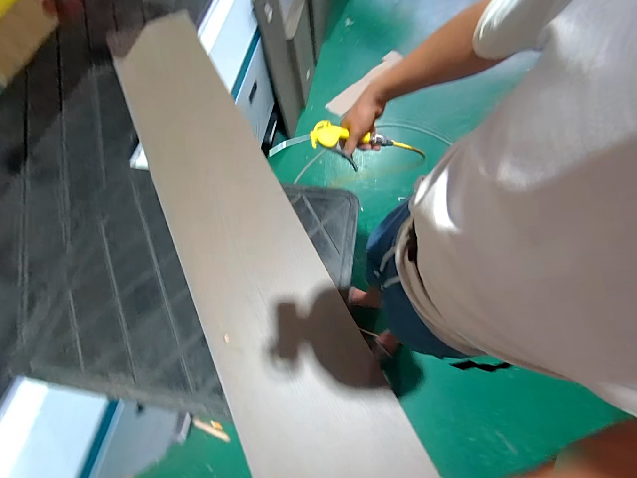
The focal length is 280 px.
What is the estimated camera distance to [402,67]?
1.623ft

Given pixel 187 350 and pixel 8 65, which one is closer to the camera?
pixel 187 350

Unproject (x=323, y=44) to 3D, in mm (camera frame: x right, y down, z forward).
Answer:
(40, -1443, 2063)

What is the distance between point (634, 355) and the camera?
19.3 cm

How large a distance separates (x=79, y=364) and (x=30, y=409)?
17.1 cm

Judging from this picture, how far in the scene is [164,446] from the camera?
3.328ft

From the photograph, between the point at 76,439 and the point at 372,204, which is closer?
the point at 76,439

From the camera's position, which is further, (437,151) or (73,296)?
(437,151)

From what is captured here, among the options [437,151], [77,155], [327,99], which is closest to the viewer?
[77,155]

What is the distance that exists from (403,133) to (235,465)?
2.003 meters

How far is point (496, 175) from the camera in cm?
25.9

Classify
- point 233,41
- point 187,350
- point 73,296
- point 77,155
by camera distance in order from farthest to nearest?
point 233,41 > point 77,155 > point 73,296 > point 187,350

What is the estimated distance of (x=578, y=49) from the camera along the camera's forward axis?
7.63 inches

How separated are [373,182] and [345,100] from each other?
61.3cm

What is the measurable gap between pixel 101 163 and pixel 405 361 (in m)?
1.385

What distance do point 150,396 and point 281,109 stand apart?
1.719 m

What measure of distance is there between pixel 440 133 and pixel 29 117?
198.9cm

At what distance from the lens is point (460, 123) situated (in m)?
1.816

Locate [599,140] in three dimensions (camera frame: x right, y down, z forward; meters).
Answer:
(0.187, -0.065, 0.185)

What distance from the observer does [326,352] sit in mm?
504

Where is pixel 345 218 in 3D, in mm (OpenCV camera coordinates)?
(60, -47, 626)

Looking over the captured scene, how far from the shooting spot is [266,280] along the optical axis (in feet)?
1.826

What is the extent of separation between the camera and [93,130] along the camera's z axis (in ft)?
2.326
